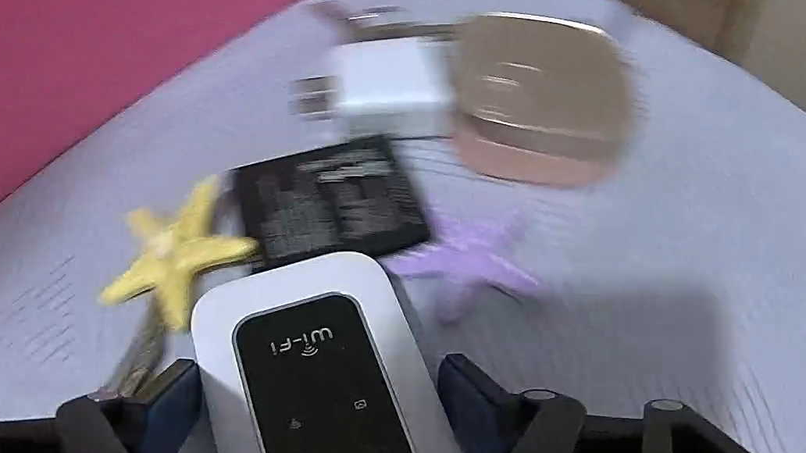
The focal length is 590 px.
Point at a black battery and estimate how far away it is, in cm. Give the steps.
Pixel: (333, 200)
Edges: (242, 229), (414, 187)
Apparent span = √((414 - 242)² + (229 - 187)²) = 177 px
Actual span ≈ 5.9 cm
Distance from the camera = focal length × actual span / apparent span = 590 × 5.9 / 177 = 19.7 cm
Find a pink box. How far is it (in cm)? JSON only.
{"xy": [52, 28], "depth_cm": 20.1}
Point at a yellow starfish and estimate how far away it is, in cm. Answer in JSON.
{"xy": [169, 258], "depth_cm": 18.5}
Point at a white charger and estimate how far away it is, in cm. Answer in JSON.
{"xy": [388, 83], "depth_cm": 20.8}
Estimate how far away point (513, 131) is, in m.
0.185
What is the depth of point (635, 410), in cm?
14.8
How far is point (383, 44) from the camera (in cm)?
22.2
